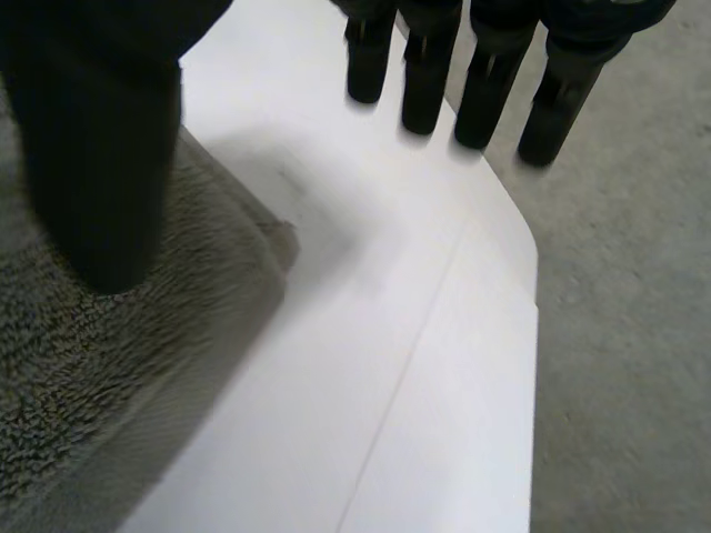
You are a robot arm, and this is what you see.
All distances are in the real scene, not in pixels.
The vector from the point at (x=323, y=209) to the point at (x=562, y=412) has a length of 64.7 centimetres.
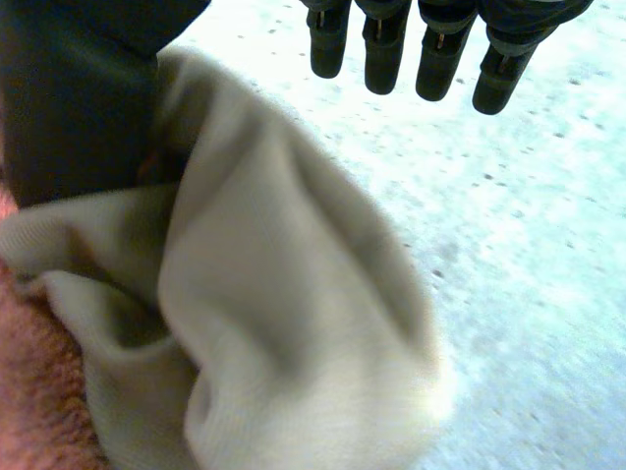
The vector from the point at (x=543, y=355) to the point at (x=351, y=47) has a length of 47.5 centimetres.
